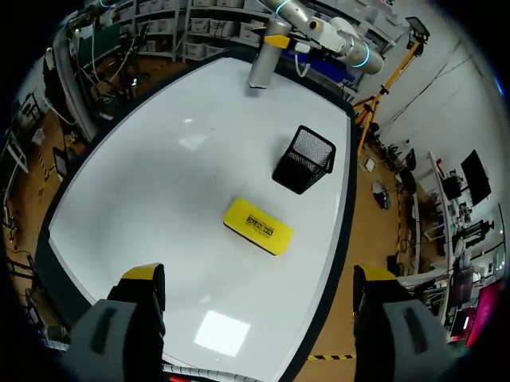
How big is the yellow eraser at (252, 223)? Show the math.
Actual span ≈ 11.1 cm
Endpoints: (228, 208), (288, 245)
Apparent span = sqrt((288 - 228)^2 + (245 - 208)^2) = 70 px
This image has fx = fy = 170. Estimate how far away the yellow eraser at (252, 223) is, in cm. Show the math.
Distance from the camera = focal length * actual span / apparent span = 170 * 11.1 / 70 = 27.0 cm
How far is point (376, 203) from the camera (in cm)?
155.0
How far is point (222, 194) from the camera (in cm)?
29.2
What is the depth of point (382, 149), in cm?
202.7
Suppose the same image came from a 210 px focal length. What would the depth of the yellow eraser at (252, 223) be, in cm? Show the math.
Distance from the camera = focal length * actual span / apparent span = 210 * 11.1 / 70 = 33.3 cm
